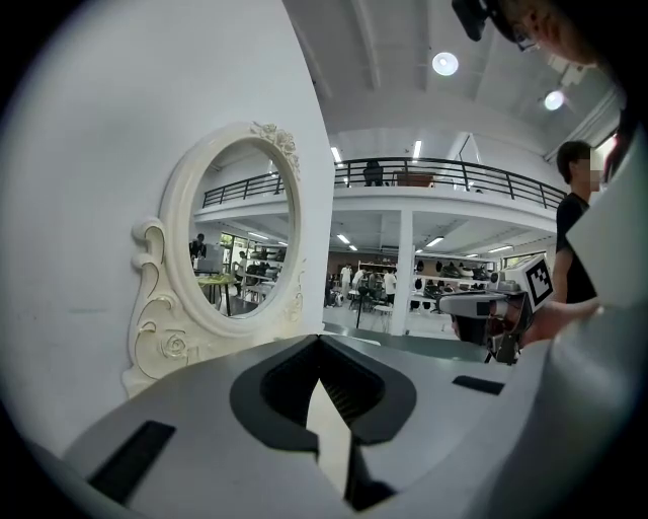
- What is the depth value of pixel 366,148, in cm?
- 417.0 centimetres
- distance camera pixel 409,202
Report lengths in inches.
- 103.4 inches
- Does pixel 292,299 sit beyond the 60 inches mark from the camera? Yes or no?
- no
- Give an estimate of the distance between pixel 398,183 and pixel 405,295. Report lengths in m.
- 2.387 metres
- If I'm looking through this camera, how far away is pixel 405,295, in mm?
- 2499 millimetres
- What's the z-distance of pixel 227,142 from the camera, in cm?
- 28.0 centimetres
